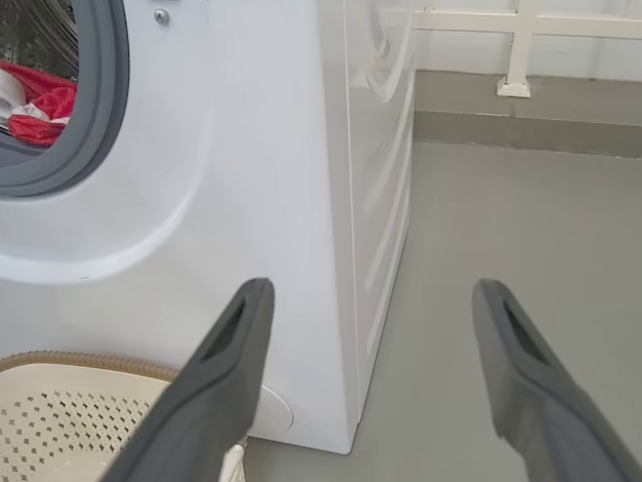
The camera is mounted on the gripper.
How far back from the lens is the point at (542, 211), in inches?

It's 33.4 inches away.

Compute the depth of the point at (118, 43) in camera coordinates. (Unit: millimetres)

Around 310 millimetres.

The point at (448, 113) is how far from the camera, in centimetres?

About 104.3 centimetres.

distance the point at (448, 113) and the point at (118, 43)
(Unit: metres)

Roughly 0.845 metres.

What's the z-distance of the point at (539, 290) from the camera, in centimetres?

70.9 centimetres from the camera.

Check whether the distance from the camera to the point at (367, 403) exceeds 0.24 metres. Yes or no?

yes

